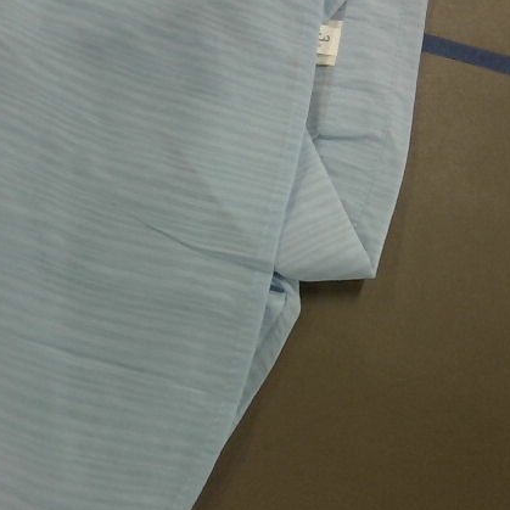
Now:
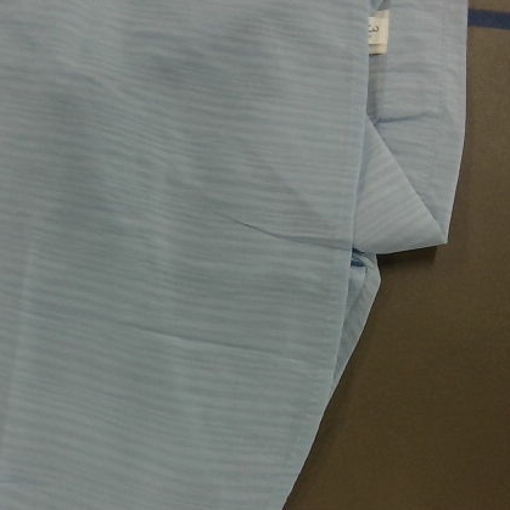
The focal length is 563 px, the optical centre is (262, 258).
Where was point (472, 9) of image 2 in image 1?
[428, 34]
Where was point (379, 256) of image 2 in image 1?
[301, 283]
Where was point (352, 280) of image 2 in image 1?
[269, 306]
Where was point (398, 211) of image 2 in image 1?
[327, 236]
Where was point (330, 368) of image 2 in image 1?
[234, 402]
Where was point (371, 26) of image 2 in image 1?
[323, 34]
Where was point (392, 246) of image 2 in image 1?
[316, 274]
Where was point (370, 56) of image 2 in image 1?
[317, 66]
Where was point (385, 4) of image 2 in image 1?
[339, 13]
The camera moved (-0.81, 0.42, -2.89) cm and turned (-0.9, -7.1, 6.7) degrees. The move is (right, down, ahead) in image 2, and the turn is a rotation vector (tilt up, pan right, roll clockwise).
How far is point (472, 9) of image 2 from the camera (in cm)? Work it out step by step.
In image 1: (428, 34)
Lens distortion: small
Corrected for the turn = (428, 34) rotated by (0.9, 7.1, -6.7) degrees = (479, -9)
Disparity in y = -9 - 9 = -18 px
Pixels from centre = -9 - 258 = -267 px
Depth = (focal length * move down - pixels from centre * move ahead) / disparity = (563 * 0.42 - (-267) * (-2.89)) / (-18) = (236.46 - 771.63) / (-18) = -535.17 / (-18) = 29.7 cm
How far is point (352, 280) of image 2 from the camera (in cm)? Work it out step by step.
In image 1: (269, 306)
Lens distortion: small
Corrected for the turn = (269, 306) rotated by (0.9, 7.1, -6.7) degrees = (344, 292)
Disparity in y = 292 - 280 = 12 px
Pixels from centre = 292 - 258 = 34 px
Depth = (focal length * move down - pixels from centre * move ahead) / disparity = (563 * 0.42 - 34 * (-2.89)) / 12 = (236.46 - (-98.26)) / 12 = 334.72 / 12 = 27.9 cm
